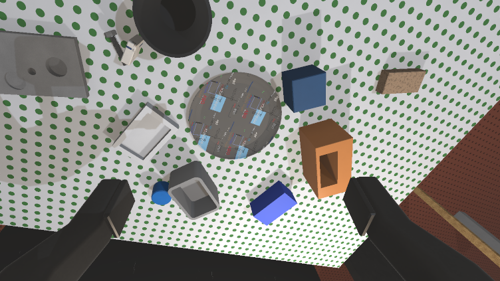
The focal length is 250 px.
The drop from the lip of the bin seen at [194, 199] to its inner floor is 41 mm.
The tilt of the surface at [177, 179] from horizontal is 90 degrees.
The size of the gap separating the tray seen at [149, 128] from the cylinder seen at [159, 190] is 46 mm.
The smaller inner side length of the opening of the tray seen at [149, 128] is 40 mm.
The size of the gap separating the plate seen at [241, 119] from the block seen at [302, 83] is 8 mm.
